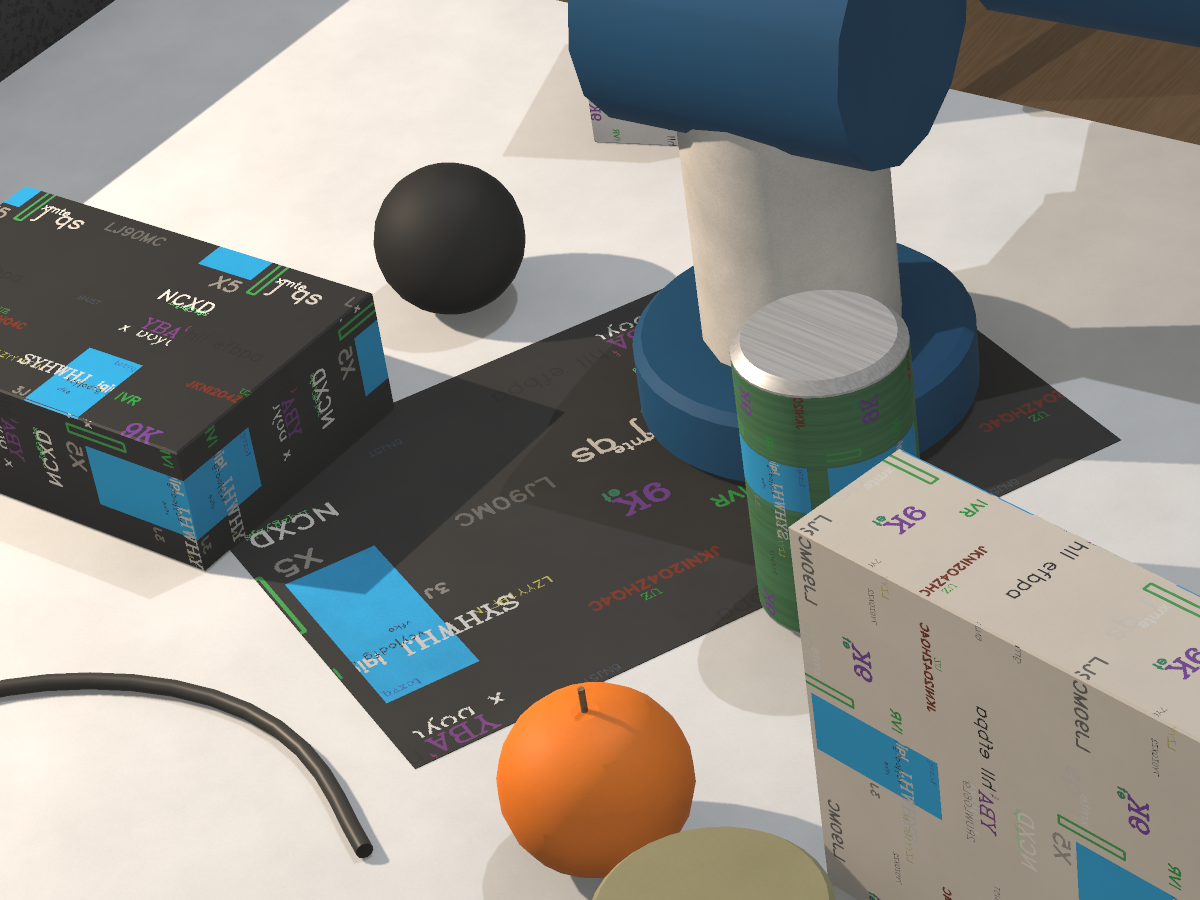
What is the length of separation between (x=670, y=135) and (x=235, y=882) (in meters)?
0.505

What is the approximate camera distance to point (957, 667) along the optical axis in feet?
3.474

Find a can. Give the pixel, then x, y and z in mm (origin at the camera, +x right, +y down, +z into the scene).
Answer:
(815, 415), at (78, -12, 1221)

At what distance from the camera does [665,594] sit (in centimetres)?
132.4

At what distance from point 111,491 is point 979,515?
43.7cm

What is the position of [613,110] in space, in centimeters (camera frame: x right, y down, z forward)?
(0.5, -13.3, 133.3)

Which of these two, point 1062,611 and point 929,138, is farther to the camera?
point 929,138

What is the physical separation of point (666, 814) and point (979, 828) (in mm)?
125

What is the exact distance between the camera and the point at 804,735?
1.248m

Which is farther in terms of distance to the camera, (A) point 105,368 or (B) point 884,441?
(A) point 105,368

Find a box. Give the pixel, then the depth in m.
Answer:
(170, 377), 1.380 m

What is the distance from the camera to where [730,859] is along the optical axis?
102.8 centimetres

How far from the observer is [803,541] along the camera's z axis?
1.089 m

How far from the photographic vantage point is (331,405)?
1411 millimetres

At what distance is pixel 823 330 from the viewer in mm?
1241

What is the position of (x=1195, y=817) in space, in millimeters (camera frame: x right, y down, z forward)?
(177, 109, 1005)

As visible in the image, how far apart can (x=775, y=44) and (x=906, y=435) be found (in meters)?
0.153

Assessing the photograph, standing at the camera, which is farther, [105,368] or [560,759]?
[105,368]

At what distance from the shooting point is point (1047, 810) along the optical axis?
3.481 feet
